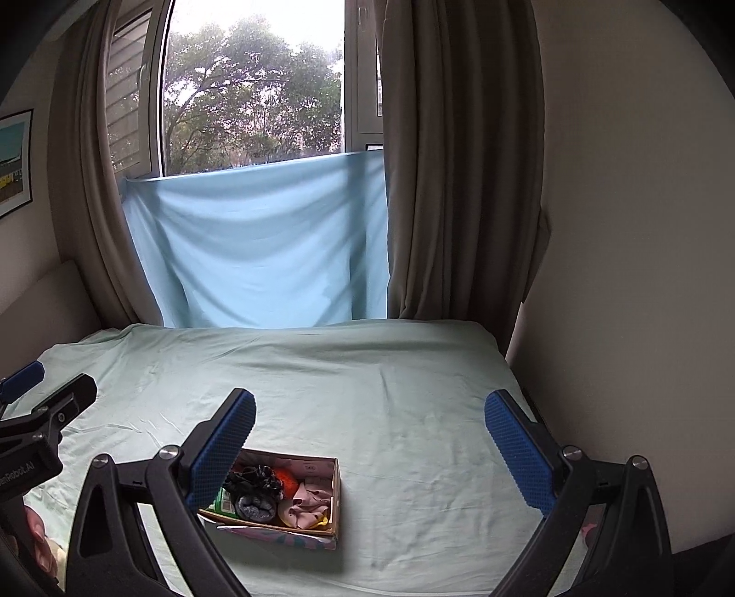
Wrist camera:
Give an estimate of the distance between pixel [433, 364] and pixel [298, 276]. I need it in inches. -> 25.0 inches
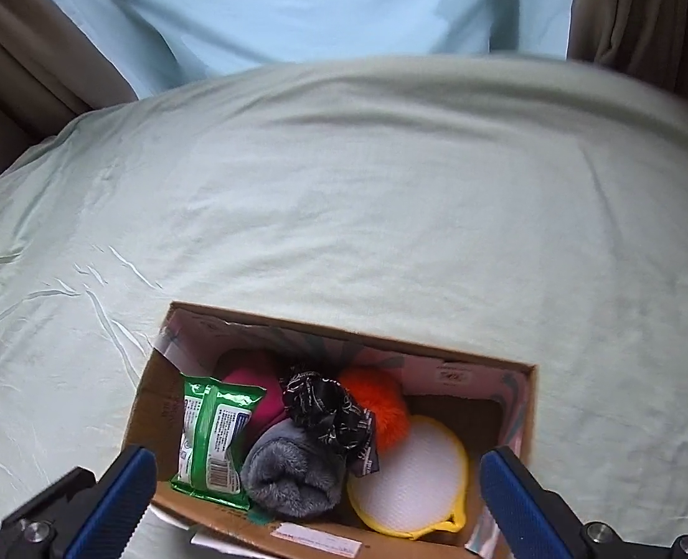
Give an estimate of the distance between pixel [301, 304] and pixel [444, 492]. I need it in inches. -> 9.2 inches
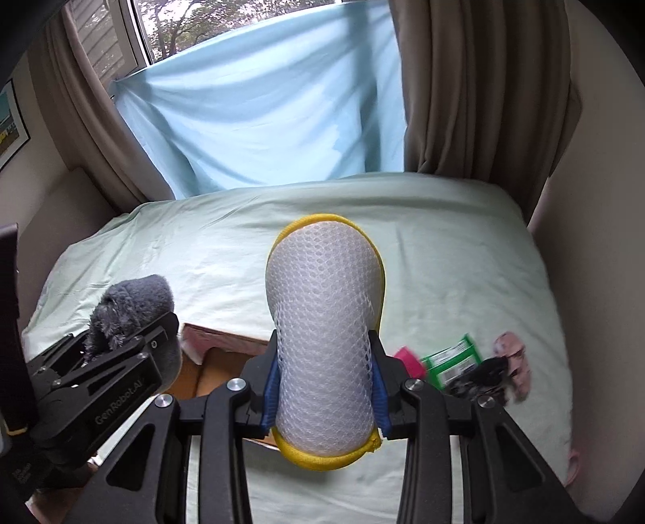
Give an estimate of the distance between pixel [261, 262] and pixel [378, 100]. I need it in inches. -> 26.4 inches
